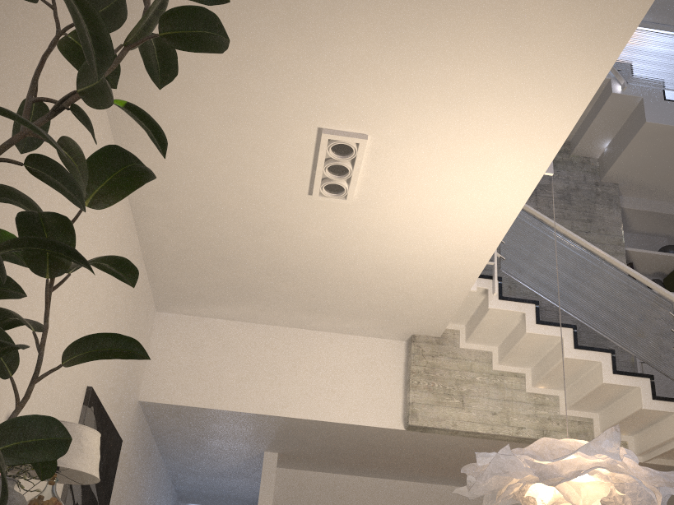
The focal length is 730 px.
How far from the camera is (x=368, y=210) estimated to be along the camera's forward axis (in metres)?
4.74

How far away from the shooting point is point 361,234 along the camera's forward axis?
4996mm

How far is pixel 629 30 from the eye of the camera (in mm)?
3337

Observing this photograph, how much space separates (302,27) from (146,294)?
3054 millimetres

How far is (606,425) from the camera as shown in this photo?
236 inches

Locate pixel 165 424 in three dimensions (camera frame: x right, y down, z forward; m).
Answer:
(-1.56, 1.56, 6.52)

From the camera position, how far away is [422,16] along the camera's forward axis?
3363 mm

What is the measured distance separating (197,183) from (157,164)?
10.9 inches

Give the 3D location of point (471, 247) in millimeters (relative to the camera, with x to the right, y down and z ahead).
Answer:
(926, -35, 5020)

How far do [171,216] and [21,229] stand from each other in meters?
3.42

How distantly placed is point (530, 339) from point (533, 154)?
6.90 ft

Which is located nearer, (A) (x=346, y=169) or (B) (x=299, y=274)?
(A) (x=346, y=169)

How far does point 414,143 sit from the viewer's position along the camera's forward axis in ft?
13.5

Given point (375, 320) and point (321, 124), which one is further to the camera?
point (375, 320)

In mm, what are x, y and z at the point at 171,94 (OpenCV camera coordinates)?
(-873, -827, 3938)

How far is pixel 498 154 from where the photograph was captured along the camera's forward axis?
13.6ft

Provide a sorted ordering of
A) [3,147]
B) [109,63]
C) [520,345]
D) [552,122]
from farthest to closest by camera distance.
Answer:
[520,345], [552,122], [3,147], [109,63]

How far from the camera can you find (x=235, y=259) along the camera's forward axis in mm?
5436

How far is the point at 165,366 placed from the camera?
6.12 meters

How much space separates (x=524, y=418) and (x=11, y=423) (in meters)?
5.27

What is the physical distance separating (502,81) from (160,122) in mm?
1857

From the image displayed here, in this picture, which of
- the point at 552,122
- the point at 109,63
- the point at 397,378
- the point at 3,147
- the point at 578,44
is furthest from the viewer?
the point at 397,378

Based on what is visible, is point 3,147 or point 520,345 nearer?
point 3,147
